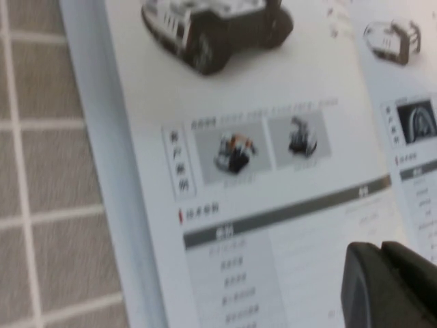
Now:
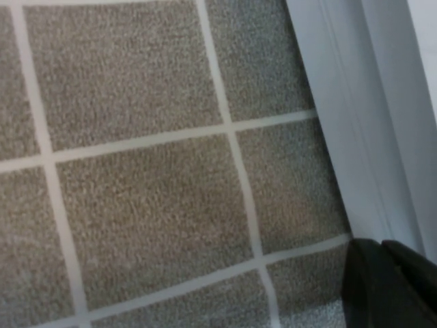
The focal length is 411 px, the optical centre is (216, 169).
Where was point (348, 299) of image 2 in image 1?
on the gripper
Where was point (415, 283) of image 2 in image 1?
on the gripper
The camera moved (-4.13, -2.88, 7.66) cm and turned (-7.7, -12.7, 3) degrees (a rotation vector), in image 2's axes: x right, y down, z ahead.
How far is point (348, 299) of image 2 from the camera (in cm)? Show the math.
Same point in image 1: it moves with the camera, so can't triangulate
Estimated depth ≈ 11.0 cm
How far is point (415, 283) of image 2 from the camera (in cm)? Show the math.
Same point in image 1: it moves with the camera, so can't triangulate
Estimated depth ≈ 9.0 cm
